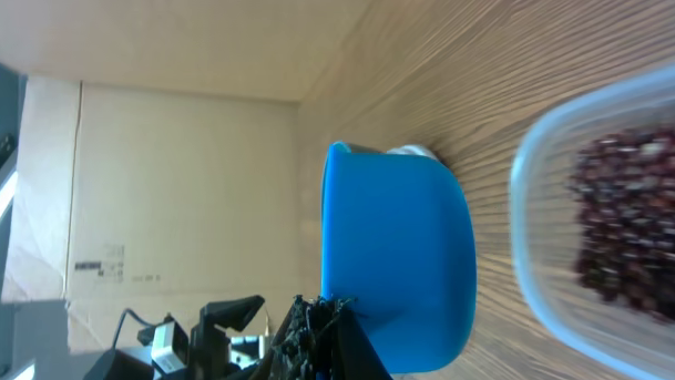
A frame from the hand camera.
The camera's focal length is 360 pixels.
The distance from the camera to point (227,13) comes out to 24.7 in.
From the lens, point (616,243) is about 7.1 in away.
The camera depth at point (641,309) is 6.9 in.
Given point (520,74) and point (147,205), the farther one from the lens is point (147,205).
